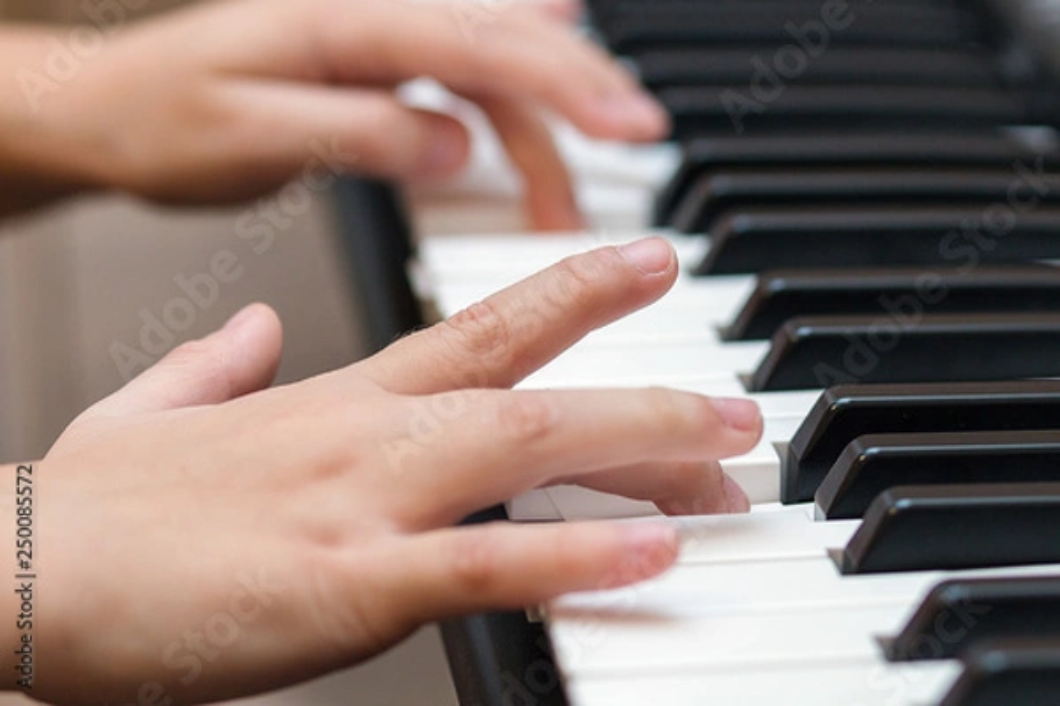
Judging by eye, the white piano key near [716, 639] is 28 centimeters from the camera.
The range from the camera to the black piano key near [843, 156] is 41 centimeters.
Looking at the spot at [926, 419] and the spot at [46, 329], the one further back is the spot at [46, 329].
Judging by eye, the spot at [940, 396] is 32 centimeters from the camera.
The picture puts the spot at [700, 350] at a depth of 35 centimeters.
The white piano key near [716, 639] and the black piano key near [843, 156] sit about 16 centimeters from each other.
